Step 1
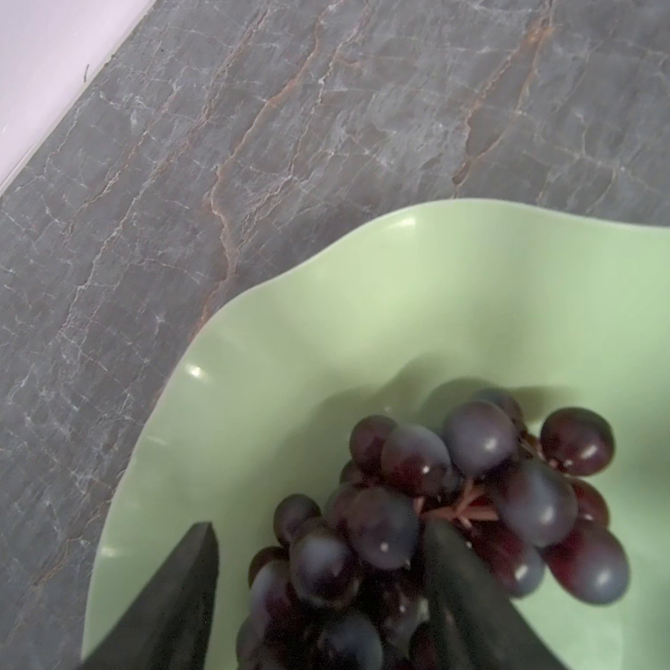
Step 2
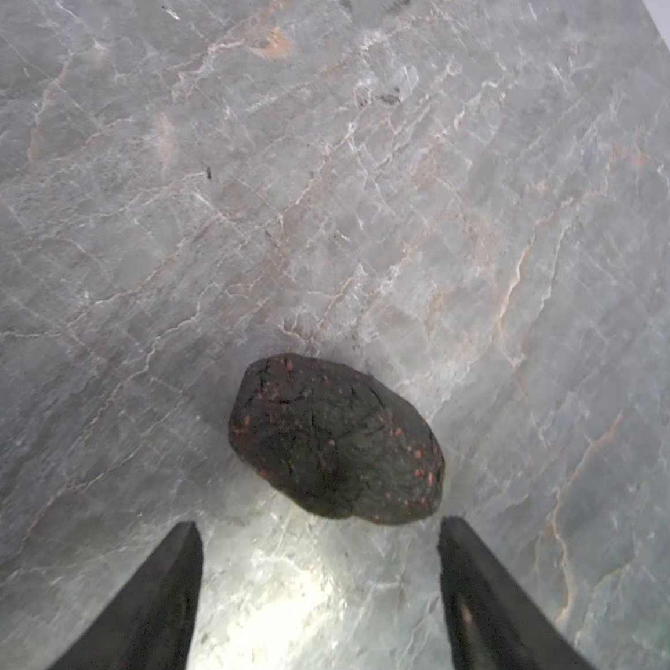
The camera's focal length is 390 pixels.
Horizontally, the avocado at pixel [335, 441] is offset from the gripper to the right.
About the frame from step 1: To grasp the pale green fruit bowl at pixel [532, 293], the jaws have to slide right.
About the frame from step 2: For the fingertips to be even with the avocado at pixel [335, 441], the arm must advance 3.4 cm.
